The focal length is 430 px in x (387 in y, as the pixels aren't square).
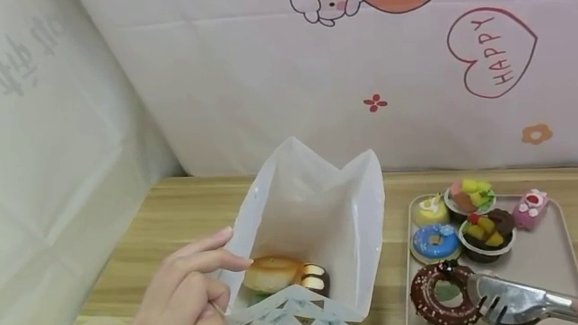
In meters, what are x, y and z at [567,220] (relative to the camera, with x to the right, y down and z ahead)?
(0.416, 0.095, 0.583)

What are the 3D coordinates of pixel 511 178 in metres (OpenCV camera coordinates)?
(0.380, 0.028, 0.691)

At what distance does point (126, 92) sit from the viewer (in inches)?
29.28

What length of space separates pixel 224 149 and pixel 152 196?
6.99 inches

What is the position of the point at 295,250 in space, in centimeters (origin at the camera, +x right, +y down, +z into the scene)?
(0.9, 13.3, 56.9)

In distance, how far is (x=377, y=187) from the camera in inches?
15.73

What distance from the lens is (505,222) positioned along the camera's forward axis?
522 mm

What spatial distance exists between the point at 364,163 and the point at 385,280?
22.2 centimetres

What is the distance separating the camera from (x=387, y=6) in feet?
1.767

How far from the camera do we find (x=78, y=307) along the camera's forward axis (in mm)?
645

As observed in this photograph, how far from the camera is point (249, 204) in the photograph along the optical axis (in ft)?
1.136

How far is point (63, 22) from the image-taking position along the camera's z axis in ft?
2.044

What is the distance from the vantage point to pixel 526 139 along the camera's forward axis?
0.636m

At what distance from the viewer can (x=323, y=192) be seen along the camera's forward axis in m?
0.434

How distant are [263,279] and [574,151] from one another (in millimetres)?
535
